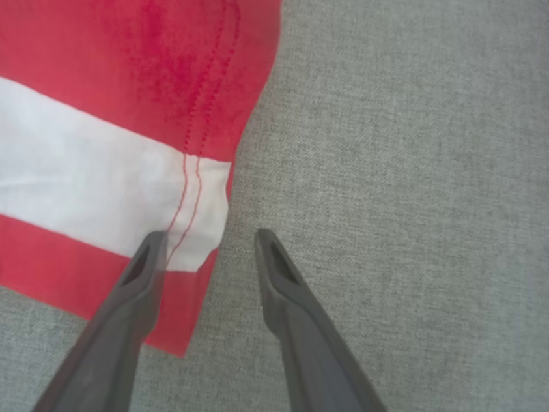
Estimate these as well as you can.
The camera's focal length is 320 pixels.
Distance of the point at (227, 320) from the lens?
Answer: 10.6 centimetres
Tell me if the point at (393, 173) is nearer to the camera than 7 centimetres. Reply YES or NO.
Answer: NO
How far does the camera sit from the point at (467, 66)?
Answer: 14.4 centimetres
Depth reading at the point at (313, 55)?
Answer: 13.1 centimetres
